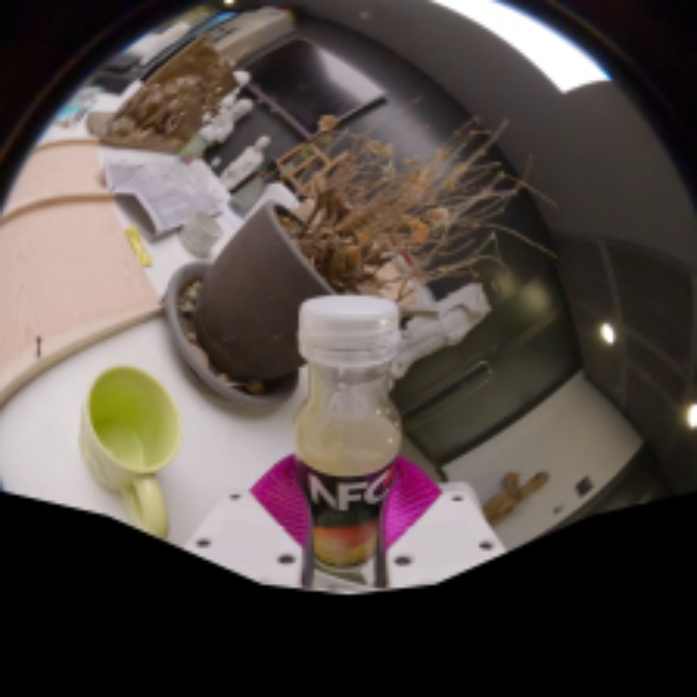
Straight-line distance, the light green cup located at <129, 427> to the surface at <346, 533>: 0.20 metres.
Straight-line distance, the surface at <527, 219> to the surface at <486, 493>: 3.20 metres.
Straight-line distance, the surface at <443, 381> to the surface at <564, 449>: 1.91 metres.
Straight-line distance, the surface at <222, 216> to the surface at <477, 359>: 2.91 metres.
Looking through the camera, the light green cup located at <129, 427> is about 0.17 metres away.
